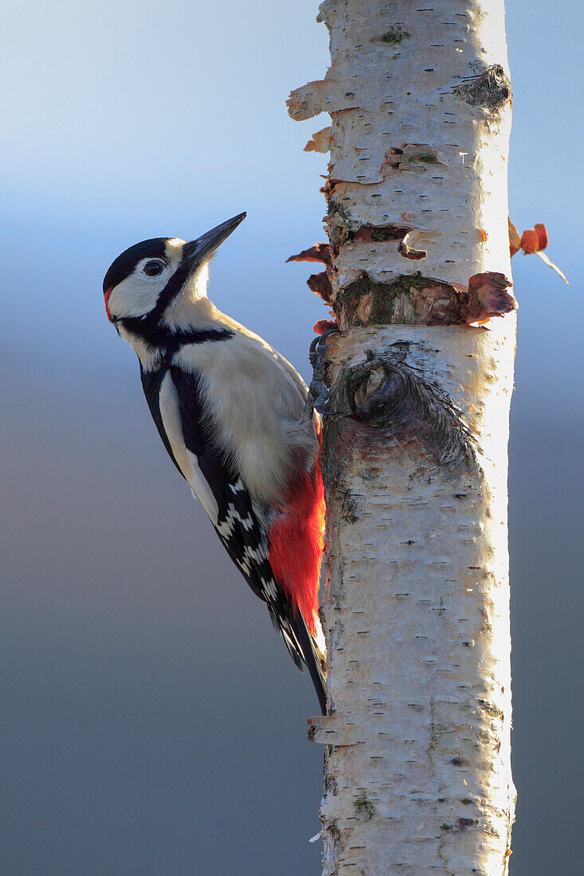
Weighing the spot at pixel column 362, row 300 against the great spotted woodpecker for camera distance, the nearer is the spot at pixel column 362, row 300.
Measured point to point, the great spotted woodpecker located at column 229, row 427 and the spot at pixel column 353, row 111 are 15 centimeters apart.
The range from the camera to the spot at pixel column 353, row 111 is 35 centimeters.
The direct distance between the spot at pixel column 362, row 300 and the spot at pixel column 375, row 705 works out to 12 centimeters.
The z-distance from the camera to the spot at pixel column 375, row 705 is 31 centimeters.
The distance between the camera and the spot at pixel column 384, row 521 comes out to 32 centimeters.
